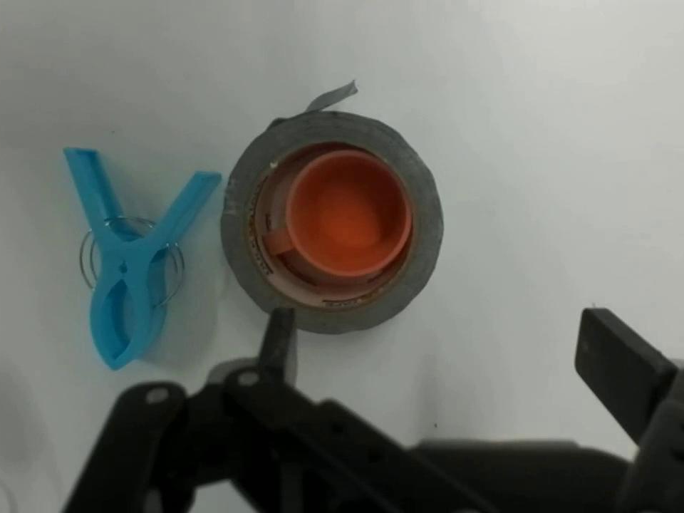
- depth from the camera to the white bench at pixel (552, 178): 26.9 centimetres.
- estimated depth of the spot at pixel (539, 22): 25.7 centimetres.
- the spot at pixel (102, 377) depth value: 31.3 centimetres.
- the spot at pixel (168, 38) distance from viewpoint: 27.4 centimetres.
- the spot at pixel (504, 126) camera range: 26.7 centimetres.
